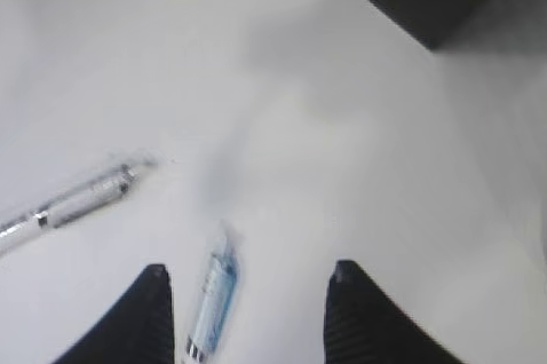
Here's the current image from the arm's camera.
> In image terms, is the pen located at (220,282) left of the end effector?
yes
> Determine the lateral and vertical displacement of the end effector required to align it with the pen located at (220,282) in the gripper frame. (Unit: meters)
0.010 to the left and 0.094 down
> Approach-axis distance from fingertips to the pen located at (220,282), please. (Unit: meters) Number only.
0.125
